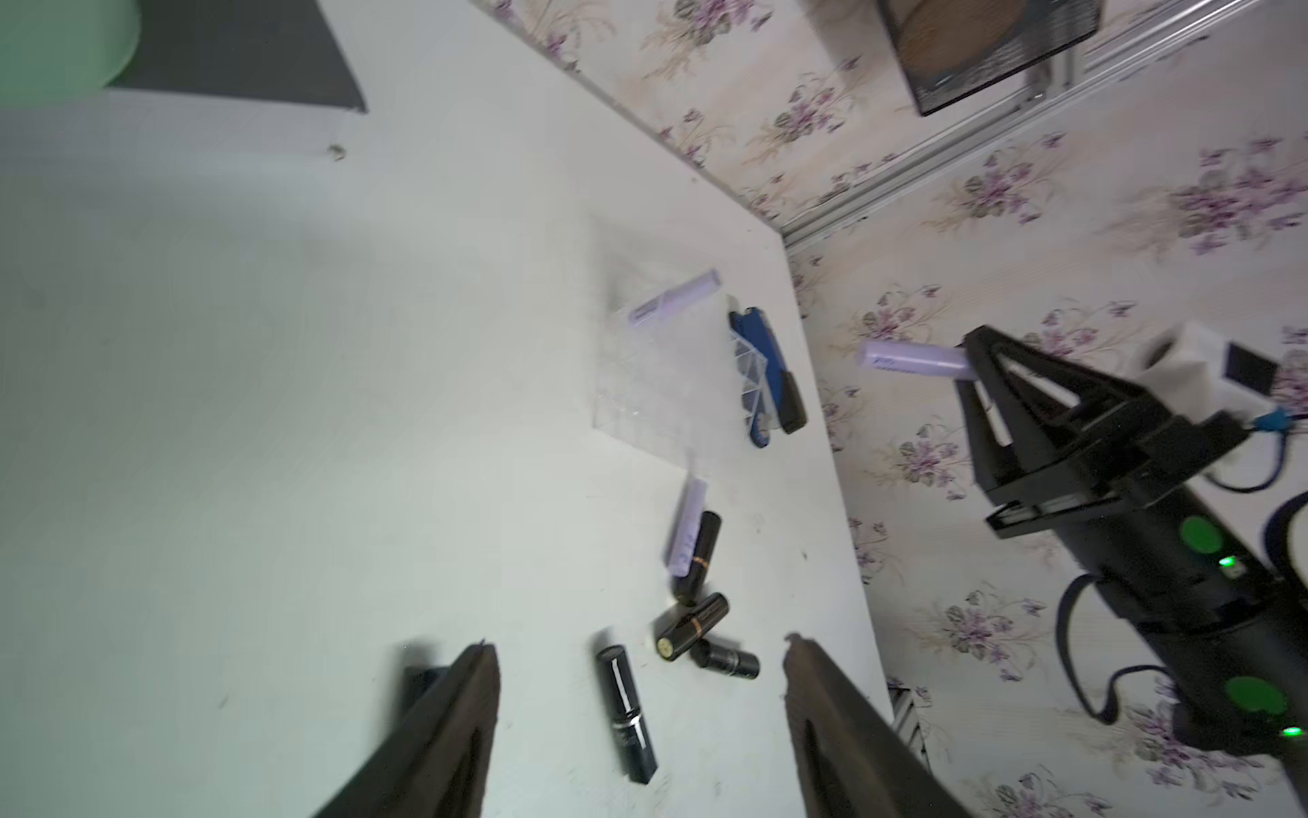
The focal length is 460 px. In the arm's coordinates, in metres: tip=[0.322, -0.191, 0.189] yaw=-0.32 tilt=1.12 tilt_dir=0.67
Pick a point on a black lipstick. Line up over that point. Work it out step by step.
Black lipstick: at (615, 669)
Where the gripper would land: (341, 631)
Offset right in the picture ≈ 0.155 m
Offset up in the picture ≈ -0.027 m
Picture right, in the arm's axes = (cos(yaw), sin(yaw)) = (cos(-0.32), sin(-0.32)) = (0.949, -0.315)
Picture up, in the arm's axes = (-sin(yaw), cos(yaw)) = (0.315, 0.949)
Move = offset right * picture right + offset up * picture up = 0.155 * (0.949, -0.315) + (-0.027) * (0.315, 0.949) = (0.139, -0.074) m
Goal = tip + move = (0.322, -0.191) + (0.139, -0.074) = (0.461, -0.265) m
Distance to move = sqrt(0.139^2 + (-0.074)^2) = 0.157 m
Already lined up (within 0.02 m)? 0.157 >= 0.02, so no
